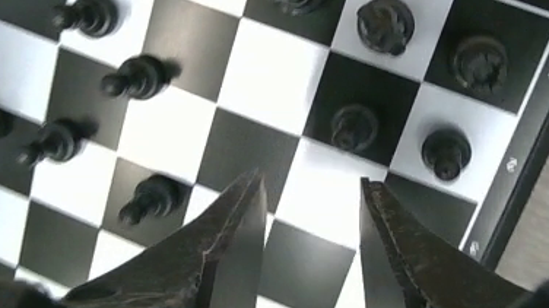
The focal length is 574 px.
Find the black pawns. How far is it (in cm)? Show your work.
Location: (355, 124)
Edges: (346, 151), (361, 105)
Apparent span = √((361 − 346)² + (151 − 105)²) = 48 px
Actual span ≈ 1.6 cm
Depth = focal length × actual span / apparent span = 574 × 1.6 / 48 = 19.1 cm
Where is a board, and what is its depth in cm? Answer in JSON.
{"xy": [276, 77], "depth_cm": 19.0}
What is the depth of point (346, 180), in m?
0.193
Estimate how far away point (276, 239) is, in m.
0.203
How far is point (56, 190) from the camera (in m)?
0.217
